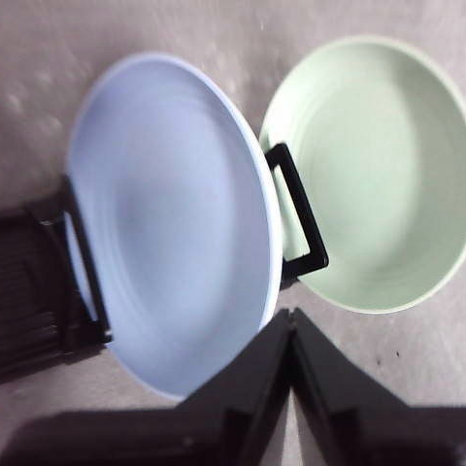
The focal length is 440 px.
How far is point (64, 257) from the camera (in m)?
0.31
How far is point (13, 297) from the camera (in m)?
0.31
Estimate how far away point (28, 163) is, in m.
0.34
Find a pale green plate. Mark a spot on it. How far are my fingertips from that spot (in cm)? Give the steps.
Where the fingertips would meet: at (293, 339), depth ≈ 12.3 cm
Pale green plate: at (376, 125), depth ≈ 32.2 cm
Forward = object depth − fingertip depth = 32.2 − 12.3 = 19.9 cm
Right of the fingertips ≈ 6.2 cm
Down from the fingertips ≈ -10.8 cm
Distance = √(forward² + right² + down²) = √(19.9² + 6.2² + (-10.8)²) = 23.5 cm
